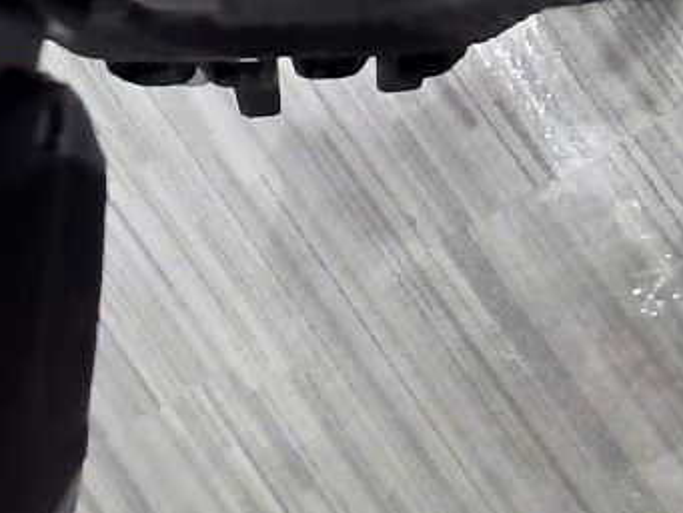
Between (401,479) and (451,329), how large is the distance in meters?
0.175

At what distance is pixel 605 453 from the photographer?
2.242ft

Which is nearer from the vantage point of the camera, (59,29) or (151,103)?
(59,29)

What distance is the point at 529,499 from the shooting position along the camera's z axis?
69.4 cm

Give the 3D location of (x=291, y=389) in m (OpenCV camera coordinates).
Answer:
(-0.055, 0.149, 0.680)

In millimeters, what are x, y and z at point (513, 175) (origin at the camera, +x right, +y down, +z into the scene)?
(169, -79, 628)

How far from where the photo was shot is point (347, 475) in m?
0.696

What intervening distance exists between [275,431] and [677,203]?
1.533ft

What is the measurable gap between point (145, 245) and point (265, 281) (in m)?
0.142

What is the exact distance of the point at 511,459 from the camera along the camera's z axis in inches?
27.04

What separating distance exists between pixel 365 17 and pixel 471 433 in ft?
2.183

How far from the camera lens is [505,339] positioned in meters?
0.664

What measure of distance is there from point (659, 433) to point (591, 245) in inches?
7.94

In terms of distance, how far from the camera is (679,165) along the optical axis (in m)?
0.628

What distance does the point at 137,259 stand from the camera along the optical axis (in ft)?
2.161

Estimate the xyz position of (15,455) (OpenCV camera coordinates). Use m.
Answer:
(-0.035, 0.022, 0.063)

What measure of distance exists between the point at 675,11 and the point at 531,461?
461mm

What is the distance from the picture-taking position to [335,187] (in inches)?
25.06

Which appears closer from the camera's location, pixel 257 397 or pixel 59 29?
pixel 59 29

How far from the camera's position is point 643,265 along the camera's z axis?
64.4 centimetres
